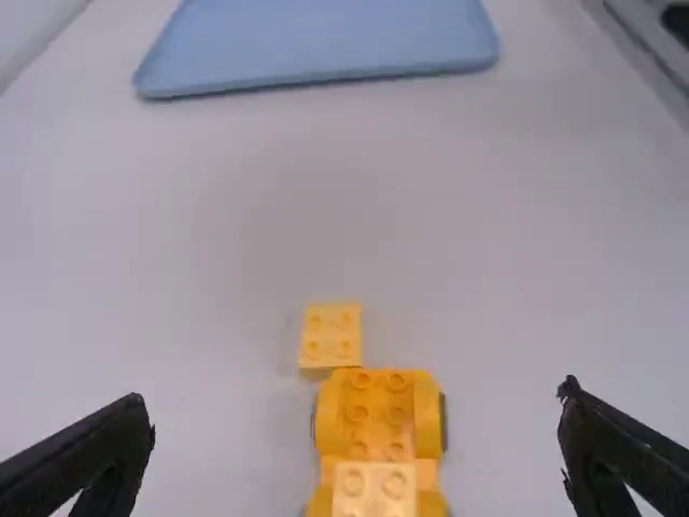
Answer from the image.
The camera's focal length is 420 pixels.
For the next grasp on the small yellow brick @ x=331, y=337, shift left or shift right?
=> left
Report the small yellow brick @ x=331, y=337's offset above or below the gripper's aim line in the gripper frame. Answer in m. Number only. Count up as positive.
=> -0.063
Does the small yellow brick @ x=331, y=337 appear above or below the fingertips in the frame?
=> above
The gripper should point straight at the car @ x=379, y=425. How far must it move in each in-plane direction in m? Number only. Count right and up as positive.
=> 0.011, -0.079
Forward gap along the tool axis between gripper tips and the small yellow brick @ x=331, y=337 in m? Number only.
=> 0.116
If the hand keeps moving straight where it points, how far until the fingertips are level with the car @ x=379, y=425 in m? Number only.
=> 0.070
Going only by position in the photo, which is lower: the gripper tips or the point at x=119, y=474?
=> the point at x=119, y=474
